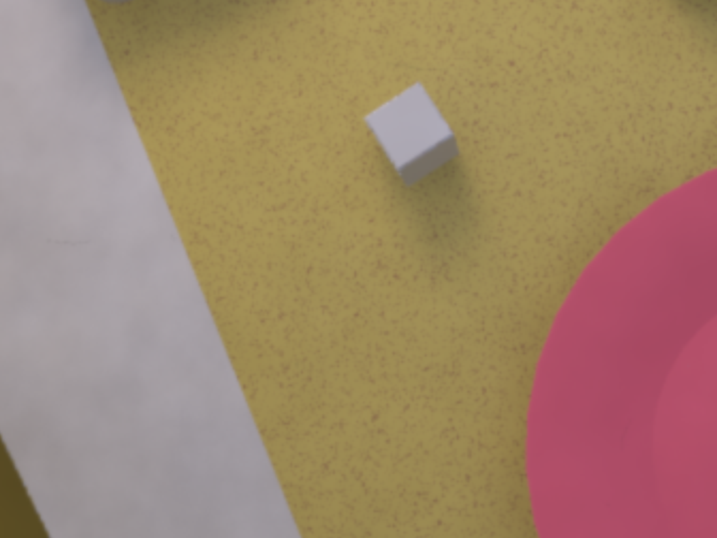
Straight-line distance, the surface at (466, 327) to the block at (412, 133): 9cm.
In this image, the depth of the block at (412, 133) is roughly 34cm.
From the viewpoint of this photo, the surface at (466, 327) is 35cm away.
